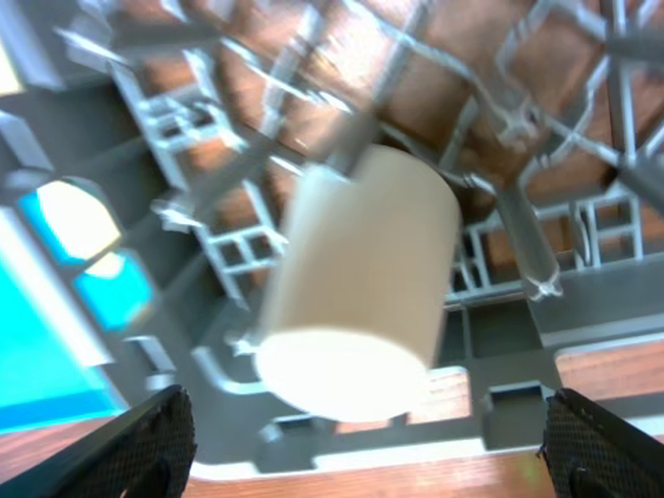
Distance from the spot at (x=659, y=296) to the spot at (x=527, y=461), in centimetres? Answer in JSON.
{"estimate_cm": 17.0}
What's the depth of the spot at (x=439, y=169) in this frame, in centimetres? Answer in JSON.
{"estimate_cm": 20.2}
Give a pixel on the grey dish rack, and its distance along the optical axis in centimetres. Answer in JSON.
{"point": [594, 299], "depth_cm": 19.4}
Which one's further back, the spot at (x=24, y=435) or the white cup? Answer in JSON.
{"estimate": "spot at (x=24, y=435)"}
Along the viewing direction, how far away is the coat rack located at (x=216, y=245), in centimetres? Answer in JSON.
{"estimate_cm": null}
